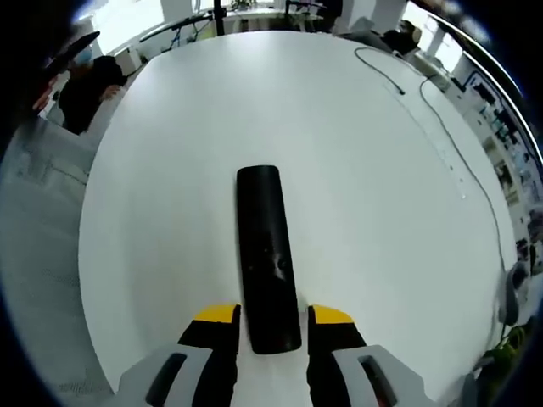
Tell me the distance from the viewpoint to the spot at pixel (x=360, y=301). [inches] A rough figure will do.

5 in.

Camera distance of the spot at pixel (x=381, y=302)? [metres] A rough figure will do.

0.13 m.

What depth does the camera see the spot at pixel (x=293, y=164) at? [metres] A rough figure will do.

0.17 m.

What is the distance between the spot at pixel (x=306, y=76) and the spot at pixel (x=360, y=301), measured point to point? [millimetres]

333 mm.

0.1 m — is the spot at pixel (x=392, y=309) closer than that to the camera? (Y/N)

N.

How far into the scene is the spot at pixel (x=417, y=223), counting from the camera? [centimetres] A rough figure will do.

15 cm.

